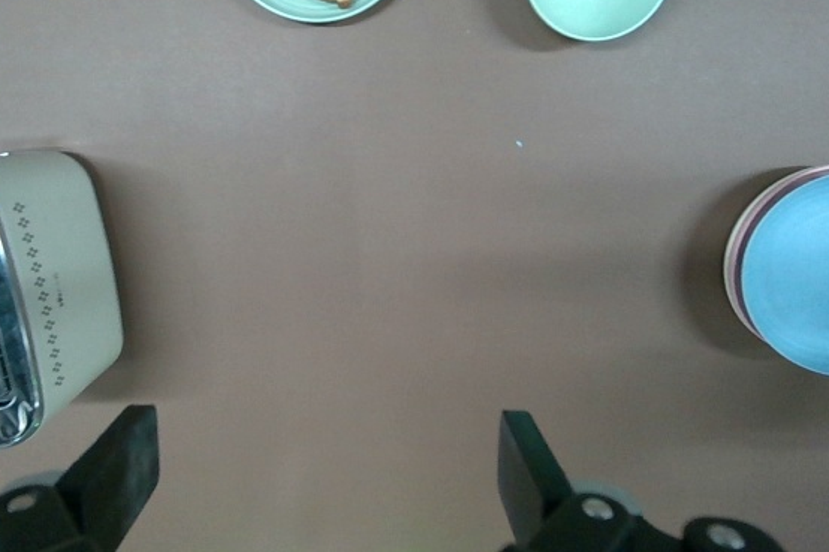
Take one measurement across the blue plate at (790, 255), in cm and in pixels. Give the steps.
Real size ≈ 17.0 cm
Edge pixels: (789, 192), (789, 358)
Size in pixels = 358 - 192 = 166 px
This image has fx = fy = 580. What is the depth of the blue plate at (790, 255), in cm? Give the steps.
Depth = focal length · real size / size in pixels = 580 · 17.0 / 166 = 59.4 cm
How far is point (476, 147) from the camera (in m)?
0.605
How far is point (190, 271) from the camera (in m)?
0.644
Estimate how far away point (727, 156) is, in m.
0.594
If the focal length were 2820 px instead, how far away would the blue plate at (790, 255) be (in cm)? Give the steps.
Depth = focal length · real size / size in pixels = 2820 · 17.0 / 166 = 288.8 cm
